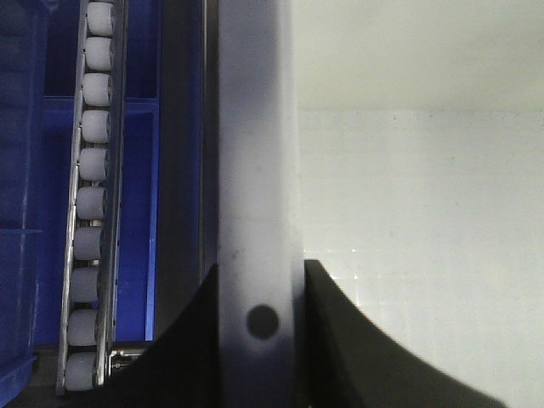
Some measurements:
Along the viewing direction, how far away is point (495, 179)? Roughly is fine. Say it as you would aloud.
thirty-two centimetres
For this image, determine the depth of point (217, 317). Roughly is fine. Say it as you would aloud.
nine centimetres
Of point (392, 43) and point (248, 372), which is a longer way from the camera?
point (392, 43)
